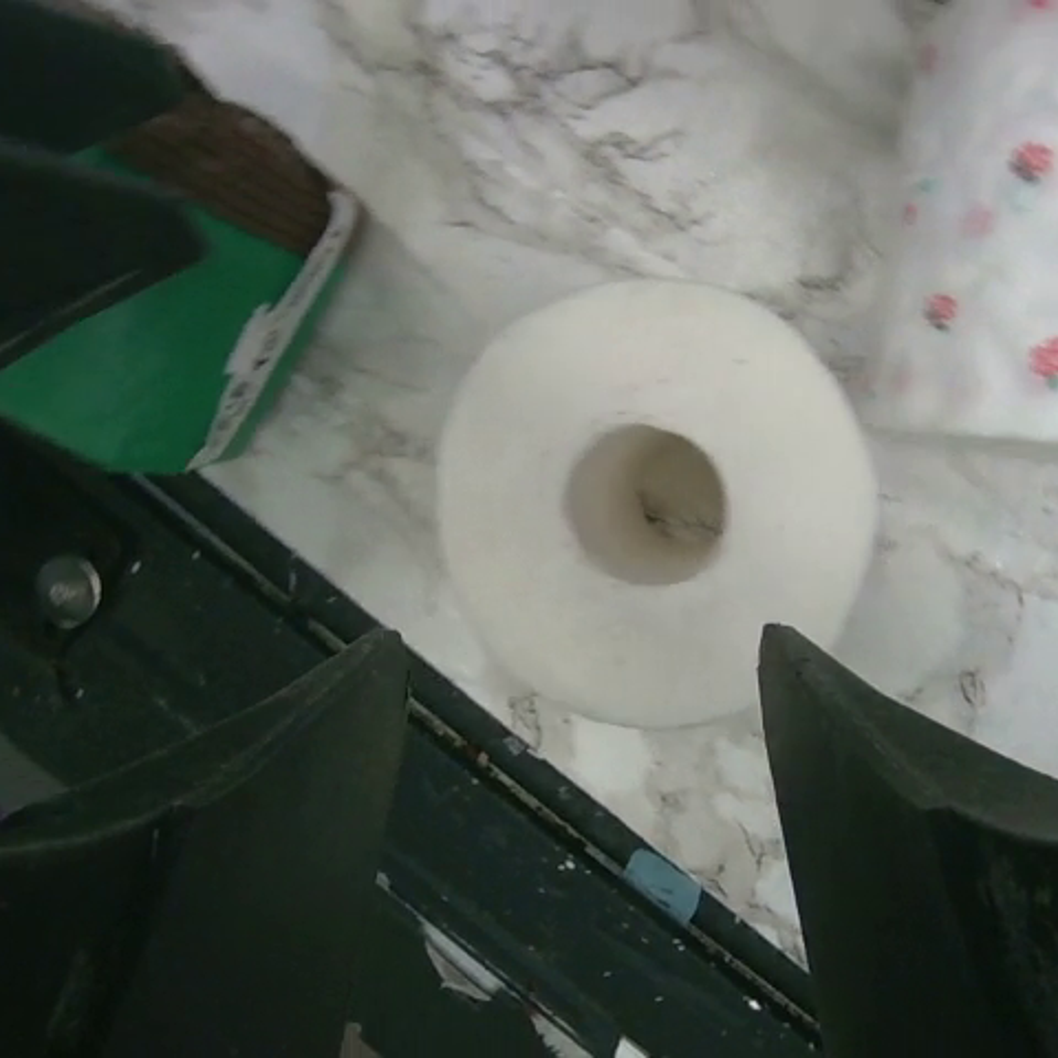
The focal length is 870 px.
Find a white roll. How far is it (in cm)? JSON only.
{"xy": [655, 472], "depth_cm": 31.8}
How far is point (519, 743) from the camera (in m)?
0.342
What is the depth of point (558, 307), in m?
0.207
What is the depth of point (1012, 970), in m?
0.058
